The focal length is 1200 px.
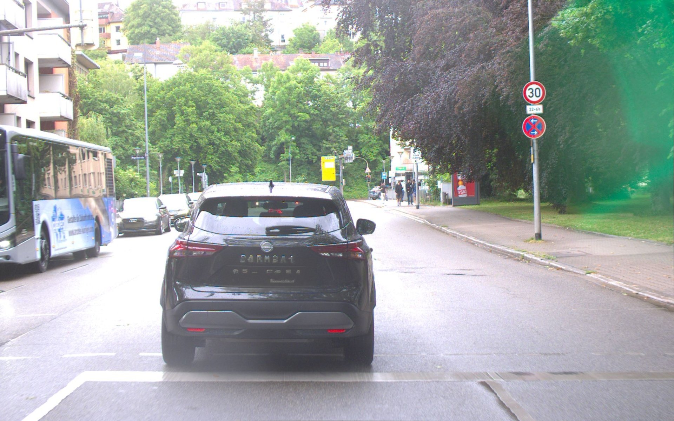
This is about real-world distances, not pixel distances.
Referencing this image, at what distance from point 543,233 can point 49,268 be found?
15843 millimetres

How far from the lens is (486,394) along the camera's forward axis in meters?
9.10

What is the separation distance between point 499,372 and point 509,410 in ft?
6.03

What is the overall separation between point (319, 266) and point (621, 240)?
20.7 m

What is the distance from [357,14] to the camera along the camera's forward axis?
188ft

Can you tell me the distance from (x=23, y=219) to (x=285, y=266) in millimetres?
14323

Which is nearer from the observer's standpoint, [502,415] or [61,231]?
[502,415]

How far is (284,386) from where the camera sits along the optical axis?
9.43 metres

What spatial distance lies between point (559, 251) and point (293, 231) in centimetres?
1794

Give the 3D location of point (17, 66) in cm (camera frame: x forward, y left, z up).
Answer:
(4473, 1181, 517)

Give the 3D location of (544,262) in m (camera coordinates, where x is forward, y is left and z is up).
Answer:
(25.42, -4.43, -1.19)

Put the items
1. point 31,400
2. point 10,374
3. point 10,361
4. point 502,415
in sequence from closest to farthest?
point 502,415, point 31,400, point 10,374, point 10,361

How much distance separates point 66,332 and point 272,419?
5695 millimetres

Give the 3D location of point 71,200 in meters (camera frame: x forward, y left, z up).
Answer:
(26.66, 5.83, 0.13)

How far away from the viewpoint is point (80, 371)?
10083mm

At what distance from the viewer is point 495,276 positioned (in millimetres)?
20710

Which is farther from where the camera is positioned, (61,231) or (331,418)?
(61,231)

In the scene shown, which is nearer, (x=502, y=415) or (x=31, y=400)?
(x=502, y=415)

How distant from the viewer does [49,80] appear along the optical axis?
187ft

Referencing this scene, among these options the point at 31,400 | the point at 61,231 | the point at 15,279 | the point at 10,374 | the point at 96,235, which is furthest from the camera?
the point at 96,235

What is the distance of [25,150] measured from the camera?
2282 cm

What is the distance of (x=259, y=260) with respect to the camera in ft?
31.1

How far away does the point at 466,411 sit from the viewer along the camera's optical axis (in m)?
8.47
